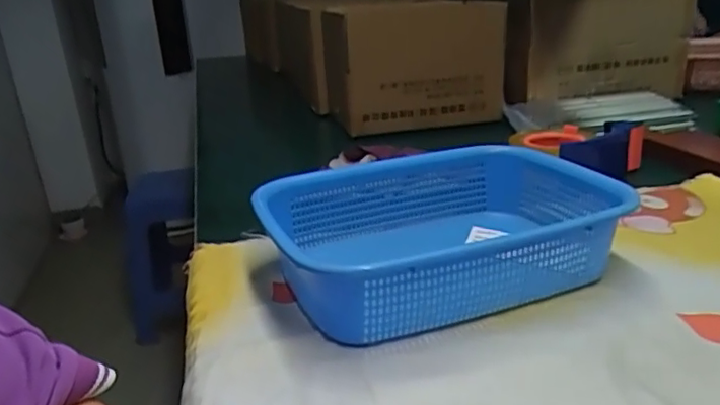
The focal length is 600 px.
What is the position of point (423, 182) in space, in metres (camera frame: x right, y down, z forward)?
(0.065, -0.020, 0.612)

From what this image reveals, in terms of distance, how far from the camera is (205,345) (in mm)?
433

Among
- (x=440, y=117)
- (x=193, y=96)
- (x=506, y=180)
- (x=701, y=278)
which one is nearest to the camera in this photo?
(x=701, y=278)

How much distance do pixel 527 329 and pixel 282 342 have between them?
0.178 meters

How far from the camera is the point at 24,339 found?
28.2cm

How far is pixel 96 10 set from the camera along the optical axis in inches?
86.96

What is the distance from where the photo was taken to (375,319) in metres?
0.409

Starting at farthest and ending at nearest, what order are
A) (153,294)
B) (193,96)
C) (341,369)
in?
(193,96) > (153,294) > (341,369)

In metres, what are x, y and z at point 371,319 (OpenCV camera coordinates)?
(0.008, 0.080, 0.408)

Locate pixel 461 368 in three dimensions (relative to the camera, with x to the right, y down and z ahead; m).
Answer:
(0.068, 0.110, 0.398)

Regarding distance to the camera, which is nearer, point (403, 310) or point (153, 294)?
point (403, 310)

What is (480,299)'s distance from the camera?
1.432 ft

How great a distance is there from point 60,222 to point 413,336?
99.90 inches

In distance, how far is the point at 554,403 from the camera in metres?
0.359

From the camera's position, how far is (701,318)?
0.440 m

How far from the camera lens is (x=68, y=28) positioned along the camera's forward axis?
2.377 m

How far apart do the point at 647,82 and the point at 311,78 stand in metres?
0.614

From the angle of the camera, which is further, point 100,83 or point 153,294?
point 100,83

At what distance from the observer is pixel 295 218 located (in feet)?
1.856

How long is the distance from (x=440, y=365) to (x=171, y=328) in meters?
1.523

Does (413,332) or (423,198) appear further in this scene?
(423,198)

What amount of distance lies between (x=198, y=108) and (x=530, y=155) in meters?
1.754

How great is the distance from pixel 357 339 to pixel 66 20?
7.930ft
